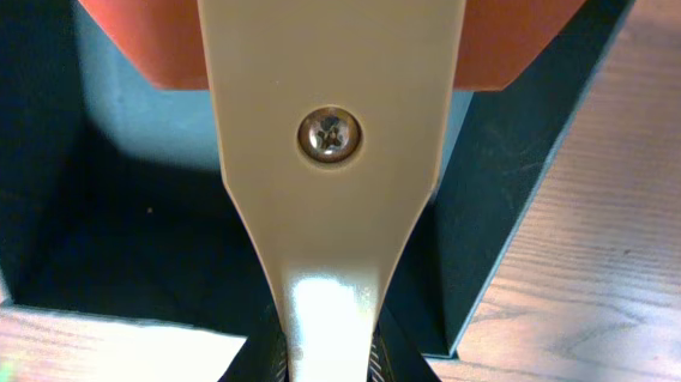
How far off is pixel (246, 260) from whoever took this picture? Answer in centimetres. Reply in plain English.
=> In camera coordinates, pixel (246, 260) has a depth of 21.0 cm.
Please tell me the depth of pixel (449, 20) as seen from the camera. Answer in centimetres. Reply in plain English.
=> From the lens, pixel (449, 20) is about 4.8 cm away.
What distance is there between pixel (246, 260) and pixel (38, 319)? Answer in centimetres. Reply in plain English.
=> The estimated distance from pixel (38, 319) to pixel (246, 260) is 18.2 cm.
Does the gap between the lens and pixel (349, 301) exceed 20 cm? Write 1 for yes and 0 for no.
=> 0
